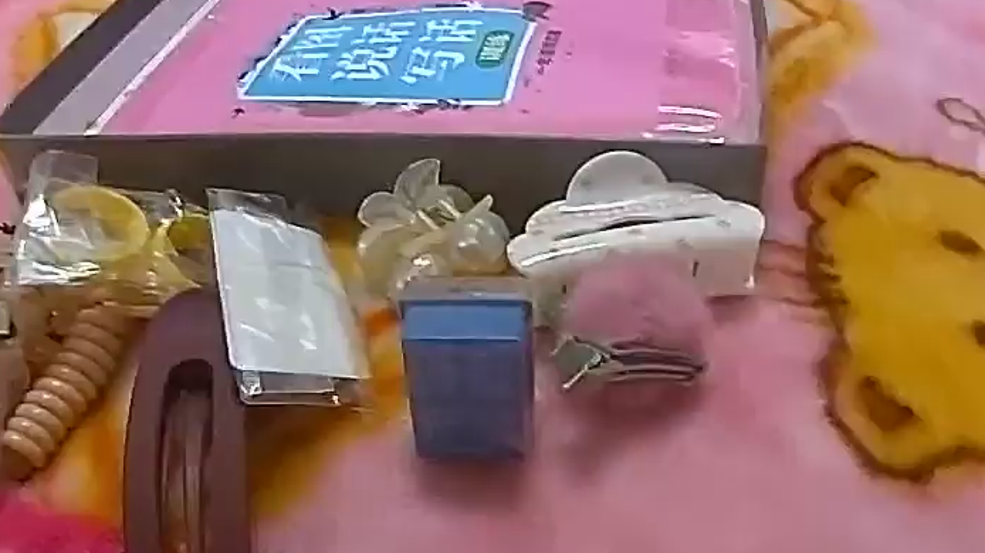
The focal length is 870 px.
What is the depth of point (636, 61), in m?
0.355
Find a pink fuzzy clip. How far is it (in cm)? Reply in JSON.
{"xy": [636, 333], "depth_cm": 21.6}
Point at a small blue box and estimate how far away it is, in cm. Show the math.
Position in the image: (469, 369)
Edges: (403, 375), (533, 373)
Size in the image = √((533 − 403)² + (375 − 373)²) = 130 px
Real size ≈ 3.1 cm
Distance from the camera = focal length × real size / size in the image = 870 × 3.1 / 130 = 20.7 cm
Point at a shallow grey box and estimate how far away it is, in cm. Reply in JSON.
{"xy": [125, 138], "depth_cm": 29.6}
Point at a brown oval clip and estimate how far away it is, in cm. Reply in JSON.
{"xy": [189, 496], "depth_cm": 21.7}
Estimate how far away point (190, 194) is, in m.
0.313
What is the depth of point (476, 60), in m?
0.365
